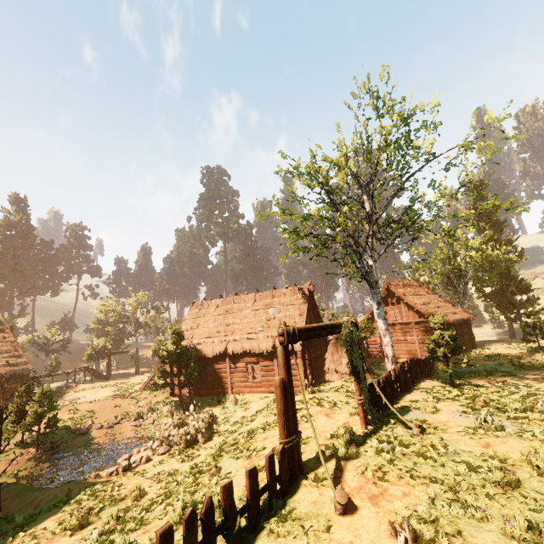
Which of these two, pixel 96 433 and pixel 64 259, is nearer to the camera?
pixel 96 433

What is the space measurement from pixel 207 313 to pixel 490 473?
2277 cm

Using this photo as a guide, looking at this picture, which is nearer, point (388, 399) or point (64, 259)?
point (388, 399)

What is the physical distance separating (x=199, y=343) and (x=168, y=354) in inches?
135

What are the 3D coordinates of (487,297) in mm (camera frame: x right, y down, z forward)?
(31069, 3615, 39219)

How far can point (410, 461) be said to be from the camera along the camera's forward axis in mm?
6816

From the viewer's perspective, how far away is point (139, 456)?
44.5ft

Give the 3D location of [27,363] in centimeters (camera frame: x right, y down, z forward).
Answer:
(-2409, 901, 2681)

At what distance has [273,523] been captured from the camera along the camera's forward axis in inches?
209

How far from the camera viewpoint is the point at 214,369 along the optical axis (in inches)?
852

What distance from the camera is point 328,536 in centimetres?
480

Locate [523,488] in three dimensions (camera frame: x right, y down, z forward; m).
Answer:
(4.90, 4.22, 5.30)

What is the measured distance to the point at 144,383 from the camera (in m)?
25.7

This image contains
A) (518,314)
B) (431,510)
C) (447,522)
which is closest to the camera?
(447,522)

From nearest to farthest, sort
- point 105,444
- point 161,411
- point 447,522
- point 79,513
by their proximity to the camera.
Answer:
point 447,522, point 79,513, point 105,444, point 161,411

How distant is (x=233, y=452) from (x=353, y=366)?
523cm

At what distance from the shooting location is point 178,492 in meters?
8.87

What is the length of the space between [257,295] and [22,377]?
2407cm

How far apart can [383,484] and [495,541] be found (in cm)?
209

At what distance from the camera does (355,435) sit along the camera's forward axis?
803 cm

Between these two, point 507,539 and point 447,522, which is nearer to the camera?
point 507,539

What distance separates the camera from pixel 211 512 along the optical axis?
471cm

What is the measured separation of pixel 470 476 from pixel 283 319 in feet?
52.4
